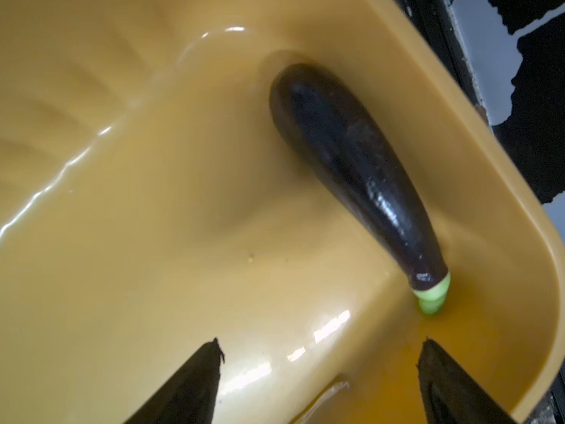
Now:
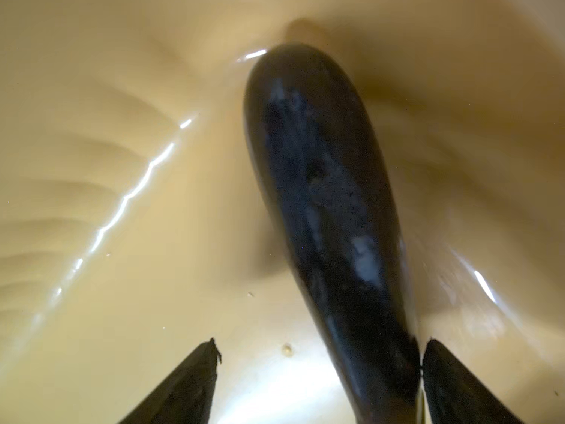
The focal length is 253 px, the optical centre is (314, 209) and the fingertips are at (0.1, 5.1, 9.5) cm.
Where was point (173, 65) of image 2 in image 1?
[161, 26]
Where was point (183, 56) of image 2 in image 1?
[171, 21]
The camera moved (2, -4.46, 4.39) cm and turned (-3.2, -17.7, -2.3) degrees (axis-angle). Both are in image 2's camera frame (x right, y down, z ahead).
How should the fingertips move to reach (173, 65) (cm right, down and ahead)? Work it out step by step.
Match in image 1: (161, 26)
Lens distortion: small
Corrected for the turn = (161, 26) rotated by (3.2, 17.7, 2.3) degrees = (256, 23)
Shift in x = 256 - 173 = 83 px
Pixels from centre = 256 - 314 = -58 px
Depth = (focal length * move right - pixels from centre * move ahead) / shift = (253 * 2 - (-58) * 4.39) / 83 = (506 - (-254.62)) / 83 = 760.62 / 83 = 9.2 cm
Right of the camera: about -5.1 cm
Down from the camera: about -4.9 cm
Offset = (right, down, depth) - fingertips = (-5.1, -4.9, 9.2) - (0.1, 5.1, 9.5) = (-5.2, -10.0, -0.3) cm
Would the fingertips close on that exact spot? no
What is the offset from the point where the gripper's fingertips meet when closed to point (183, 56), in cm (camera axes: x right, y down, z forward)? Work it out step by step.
Match in image 1: (171, 21)
Lens distortion: small
Corrected for the turn = (171, 21) rotated by (3.2, 17.7, 2.3) degrees = (265, 17)
Shift in x = 265 - 183 = 82 px
Pixels from centre = 265 - 314 = -49 px
Depth = (focal length * move right - pixels from centre * move ahead) / shift = (253 * 2 - (-49) * 4.39) / 82 = (506 - (-215.11)) / 82 = 721.11 / 82 = 8.8 cm
Right of the camera: about -4.6 cm
Down from the camera: about -5.0 cm
Offset = (right, down, depth) - fingertips = (-4.6, -5.0, 8.8) - (0.1, 5.1, 9.5) = (-4.7, -10.1, -0.7) cm
Would the fingertips close on that exact spot? no
